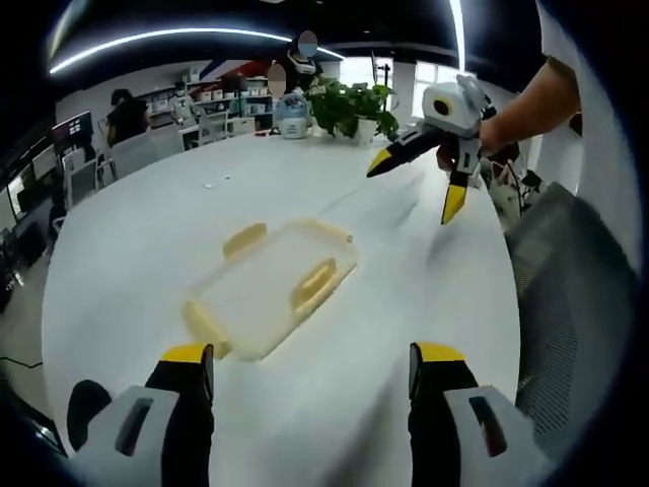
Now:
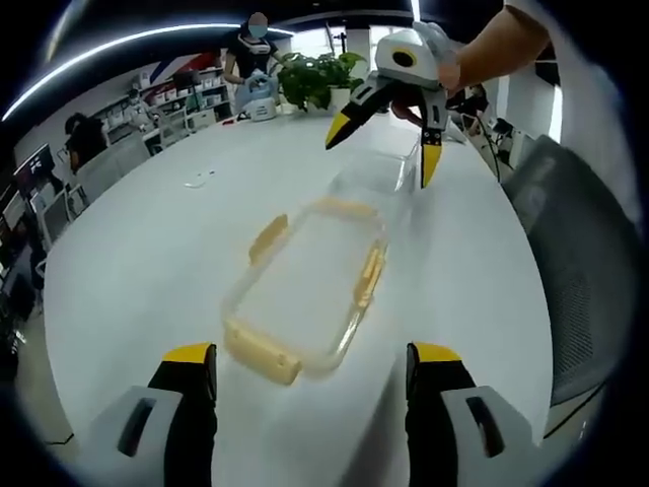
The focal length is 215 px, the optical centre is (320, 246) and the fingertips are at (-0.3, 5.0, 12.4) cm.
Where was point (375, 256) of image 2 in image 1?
[324, 272]
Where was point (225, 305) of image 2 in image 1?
[191, 290]
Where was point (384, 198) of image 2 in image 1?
[369, 226]
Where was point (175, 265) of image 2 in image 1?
[169, 249]
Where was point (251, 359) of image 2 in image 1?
[198, 333]
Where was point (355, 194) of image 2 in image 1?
[341, 218]
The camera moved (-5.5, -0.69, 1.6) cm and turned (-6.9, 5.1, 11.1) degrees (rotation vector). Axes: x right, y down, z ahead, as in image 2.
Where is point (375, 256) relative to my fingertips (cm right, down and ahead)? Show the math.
Match in image 1: (324, 272)
Lens distortion: small
With the camera's turn undone = (324, 272) rotated by (6.9, -5.1, -11.1) degrees = (307, 247)
Shift in x = 307 − 375 = -68 px
Pixels from centre = 307 − 320 = -13 px
Depth = (focal length × move right − pixels from centre × move ahead) ÷ shift = (215 × (-5.5) − (-13) × 1.6) ÷ (-68) = (-1182.5 − (-20.8)) ÷ (-68) = -1161.7 ÷ (-68) = 17.1 cm
Right of the camera = (x − centre x) × depth ÷ focal length = (375 − 320) × 17.1 ÷ 215 = 4.4 cm
Down from the camera = (y − centre y) × depth ÷ focal length = (256 − 246) × 17.1 ÷ 215 = 0.8 cm
From the fingertips = (right, down, depth) − fingertips = (4.4, 0.8, 17.1) − (-0.3, 5.0, 12.4) = (4.7, -4.2, 4.7) cm
Between the fingers? no
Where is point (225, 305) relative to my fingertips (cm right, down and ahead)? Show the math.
Match in image 1: (191, 290)
Lens distortion: too large to triangulate
Depth ≈ 17.4 cm
Right of the camera ≈ -8.5 cm
Down from the camera ≈ 5.3 cm
From the fingertips = (right, down, depth) − fingertips = (-8.5, 5.3, 17.4) − (-0.3, 5.0, 12.4) = (-8.2, 0.3, 5.0) cm
Between the fingers? no
